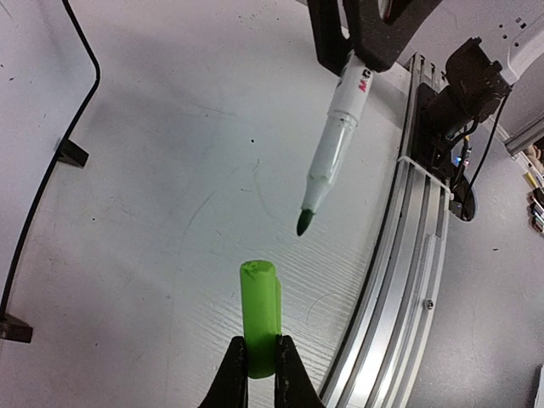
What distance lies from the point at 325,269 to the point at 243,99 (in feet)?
0.66

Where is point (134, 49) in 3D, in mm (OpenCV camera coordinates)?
(-161, -185, 302)

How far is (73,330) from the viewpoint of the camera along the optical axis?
6.85 inches

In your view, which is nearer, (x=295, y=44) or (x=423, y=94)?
(x=295, y=44)

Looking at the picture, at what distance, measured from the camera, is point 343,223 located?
28.6 centimetres

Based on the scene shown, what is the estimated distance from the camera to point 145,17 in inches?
13.11

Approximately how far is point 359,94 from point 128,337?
21.7 centimetres

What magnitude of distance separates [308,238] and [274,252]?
0.124 ft

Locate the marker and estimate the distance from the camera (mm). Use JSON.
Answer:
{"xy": [333, 144], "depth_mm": 76}

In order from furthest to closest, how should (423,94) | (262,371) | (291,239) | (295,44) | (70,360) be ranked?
(423,94)
(295,44)
(291,239)
(70,360)
(262,371)

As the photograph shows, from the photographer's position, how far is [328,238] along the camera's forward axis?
27.3cm

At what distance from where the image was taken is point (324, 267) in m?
0.26

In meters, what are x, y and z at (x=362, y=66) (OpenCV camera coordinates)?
(0.029, -0.040, 0.078)

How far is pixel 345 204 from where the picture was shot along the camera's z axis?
11.65 inches

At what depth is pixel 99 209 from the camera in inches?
8.62

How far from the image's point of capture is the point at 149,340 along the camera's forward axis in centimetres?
19.0

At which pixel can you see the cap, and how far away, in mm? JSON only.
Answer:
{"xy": [260, 310], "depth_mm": 85}

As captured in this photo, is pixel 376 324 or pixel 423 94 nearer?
pixel 376 324

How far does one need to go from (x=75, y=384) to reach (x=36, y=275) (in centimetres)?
9.2
